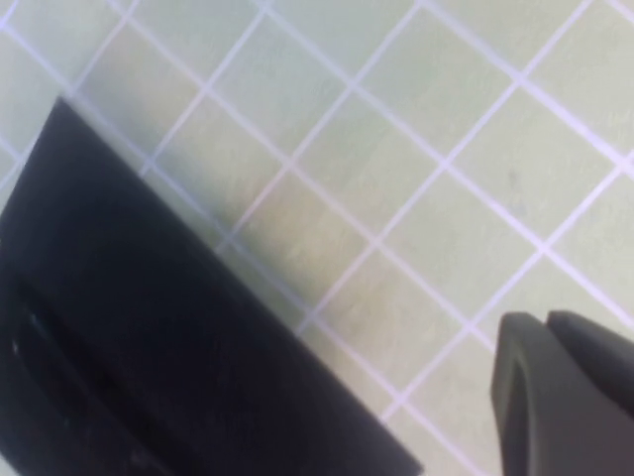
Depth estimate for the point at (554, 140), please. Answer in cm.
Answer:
The depth is 22.4 centimeters.
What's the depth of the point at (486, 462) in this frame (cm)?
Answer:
Roughly 23.4 centimeters.
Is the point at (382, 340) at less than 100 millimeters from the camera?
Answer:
No
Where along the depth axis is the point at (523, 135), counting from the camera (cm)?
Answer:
It's 22.6 centimeters away.
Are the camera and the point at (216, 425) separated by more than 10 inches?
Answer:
No
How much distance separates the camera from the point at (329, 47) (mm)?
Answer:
Roughly 240 millimeters.
